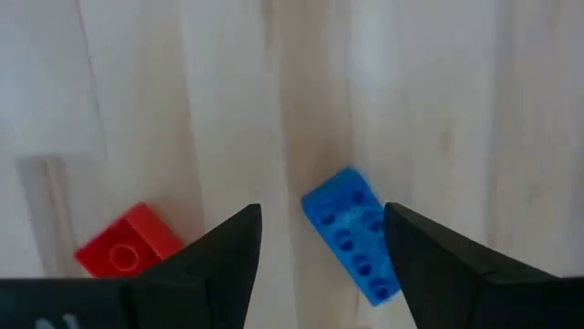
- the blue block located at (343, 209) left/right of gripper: right
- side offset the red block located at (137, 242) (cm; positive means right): -8.4
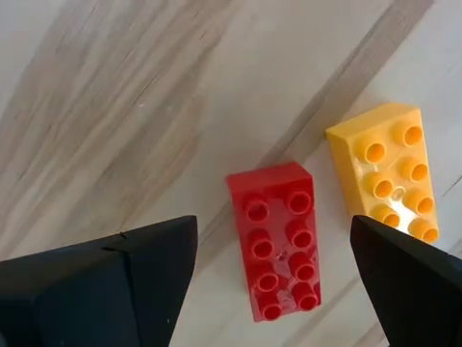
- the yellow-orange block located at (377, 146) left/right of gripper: right
